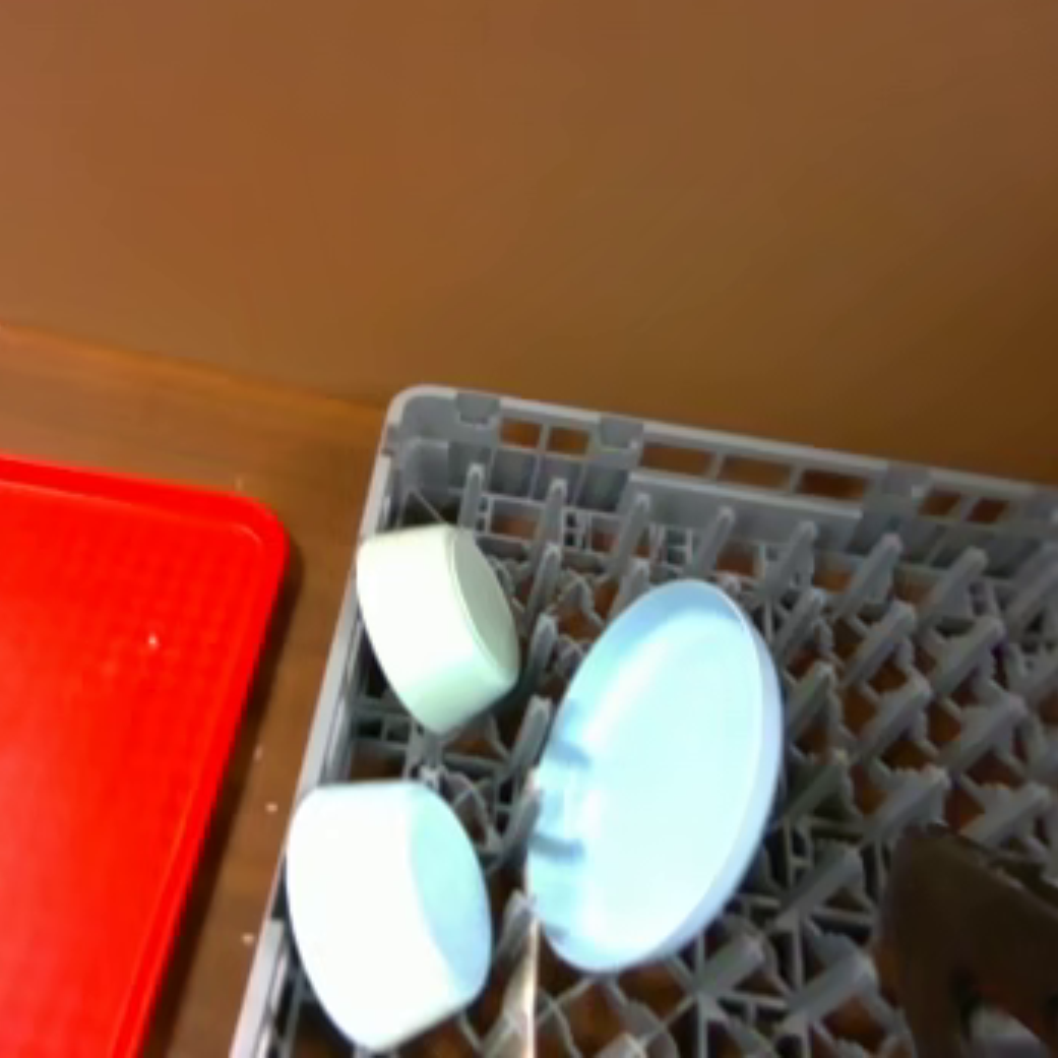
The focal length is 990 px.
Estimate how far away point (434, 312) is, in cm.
70.9
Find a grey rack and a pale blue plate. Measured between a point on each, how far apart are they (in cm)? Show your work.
Grey rack: at (961, 602), depth: about 66.9 cm
Pale blue plate: at (663, 751), depth: about 49.7 cm
Difference in the image plane: about 25.4 cm
Depth difference = 66.9 - 49.7 = 17.2 cm
Total distance = sqrt(difference in the image plane^2 + depth difference^2) = sqrt(25.4^2 + 17.2^2) = 30.7 cm
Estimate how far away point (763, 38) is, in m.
0.519
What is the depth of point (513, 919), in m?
0.494
